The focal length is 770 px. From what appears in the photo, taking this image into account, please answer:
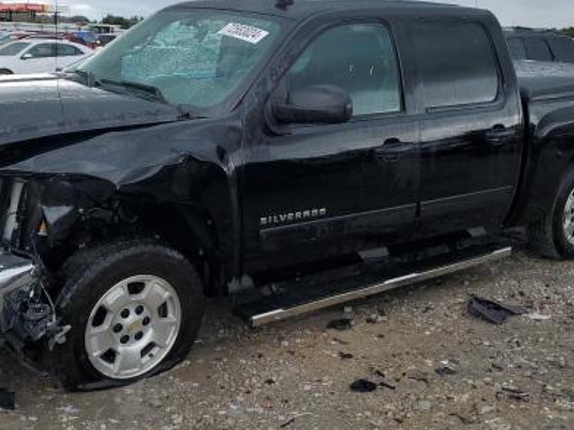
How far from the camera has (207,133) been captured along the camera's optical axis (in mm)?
3639

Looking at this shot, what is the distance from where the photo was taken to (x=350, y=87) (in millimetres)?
4257

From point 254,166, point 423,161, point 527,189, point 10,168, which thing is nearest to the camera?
point 10,168

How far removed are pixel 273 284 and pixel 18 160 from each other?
1.63m

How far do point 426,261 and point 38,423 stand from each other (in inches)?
104

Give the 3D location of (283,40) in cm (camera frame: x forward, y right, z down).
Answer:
(397, -2, -91)

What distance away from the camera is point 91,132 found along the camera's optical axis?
3388 mm

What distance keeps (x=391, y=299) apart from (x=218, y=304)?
45.5 inches

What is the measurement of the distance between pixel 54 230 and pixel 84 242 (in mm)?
258

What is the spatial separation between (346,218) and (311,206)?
281 mm

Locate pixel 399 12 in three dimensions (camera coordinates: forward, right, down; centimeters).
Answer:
(455, 65, -119)

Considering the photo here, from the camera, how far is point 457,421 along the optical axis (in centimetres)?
364

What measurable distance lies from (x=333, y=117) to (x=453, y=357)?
1542 mm

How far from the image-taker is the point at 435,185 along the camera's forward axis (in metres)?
4.67

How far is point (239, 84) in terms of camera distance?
3.86 metres

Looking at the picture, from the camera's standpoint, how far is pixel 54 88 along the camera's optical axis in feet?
12.9

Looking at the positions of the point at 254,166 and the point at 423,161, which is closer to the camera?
the point at 254,166

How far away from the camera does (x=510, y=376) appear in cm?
414

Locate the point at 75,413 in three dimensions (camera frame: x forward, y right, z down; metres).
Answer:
(3.46, -0.97, 0.91)

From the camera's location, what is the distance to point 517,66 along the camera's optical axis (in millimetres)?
6371

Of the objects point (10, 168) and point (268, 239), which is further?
point (268, 239)

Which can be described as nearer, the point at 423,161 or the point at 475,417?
the point at 475,417

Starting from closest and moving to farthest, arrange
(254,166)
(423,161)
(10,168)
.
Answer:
1. (10,168)
2. (254,166)
3. (423,161)
